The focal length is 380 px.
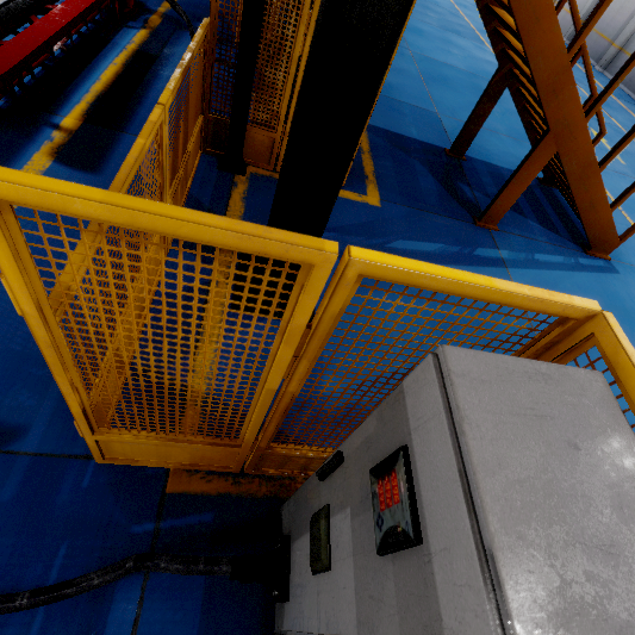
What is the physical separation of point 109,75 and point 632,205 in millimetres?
10677

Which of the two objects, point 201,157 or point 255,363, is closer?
point 255,363

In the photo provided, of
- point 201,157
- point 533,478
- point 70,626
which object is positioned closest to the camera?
point 533,478

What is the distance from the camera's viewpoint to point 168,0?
668 centimetres

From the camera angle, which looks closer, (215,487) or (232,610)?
(232,610)

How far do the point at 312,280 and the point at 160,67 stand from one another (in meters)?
6.78

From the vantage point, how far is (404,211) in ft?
18.6

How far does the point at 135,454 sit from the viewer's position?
2550 mm

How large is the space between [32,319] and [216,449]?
1401 mm

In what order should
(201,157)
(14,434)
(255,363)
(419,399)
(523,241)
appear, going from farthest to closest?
(523,241) > (201,157) > (14,434) > (255,363) > (419,399)

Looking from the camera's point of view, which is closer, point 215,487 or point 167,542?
point 167,542

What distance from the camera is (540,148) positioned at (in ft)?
16.7

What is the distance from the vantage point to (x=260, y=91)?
14.9ft

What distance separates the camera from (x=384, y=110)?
25.5 feet

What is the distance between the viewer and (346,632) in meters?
1.32

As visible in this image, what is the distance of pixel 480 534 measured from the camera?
0.82m

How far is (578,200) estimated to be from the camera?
575 cm

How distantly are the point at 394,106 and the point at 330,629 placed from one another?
884cm

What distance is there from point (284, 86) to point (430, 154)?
3.68m

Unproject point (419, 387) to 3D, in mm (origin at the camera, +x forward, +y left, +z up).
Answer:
(1117, -301, -206)

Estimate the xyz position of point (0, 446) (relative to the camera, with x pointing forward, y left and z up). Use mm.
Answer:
(2502, 2070, -841)

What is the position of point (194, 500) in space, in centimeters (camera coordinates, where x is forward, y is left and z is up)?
(263, 84, -126)

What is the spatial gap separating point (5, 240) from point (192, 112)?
3573 millimetres
